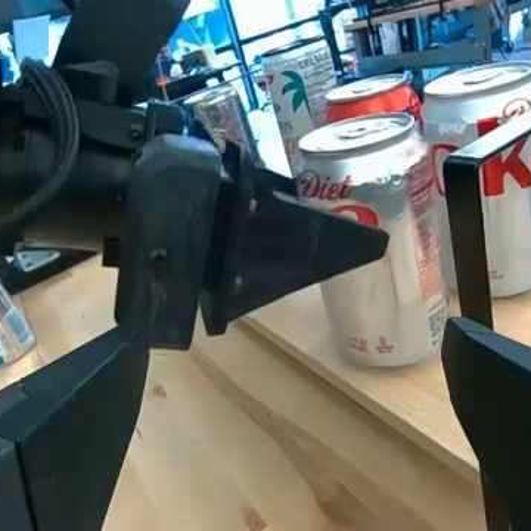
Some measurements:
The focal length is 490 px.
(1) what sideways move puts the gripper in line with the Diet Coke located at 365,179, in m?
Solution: right: 0.032
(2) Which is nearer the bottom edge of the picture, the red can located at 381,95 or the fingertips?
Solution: the fingertips
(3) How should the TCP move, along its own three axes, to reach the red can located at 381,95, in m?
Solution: right: 0.064 / up: 0.047 / forward: 0.226
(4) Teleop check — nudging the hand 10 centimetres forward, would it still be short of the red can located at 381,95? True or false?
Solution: true
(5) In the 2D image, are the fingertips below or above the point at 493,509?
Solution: above
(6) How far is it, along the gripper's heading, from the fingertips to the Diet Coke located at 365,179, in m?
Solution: 0.104
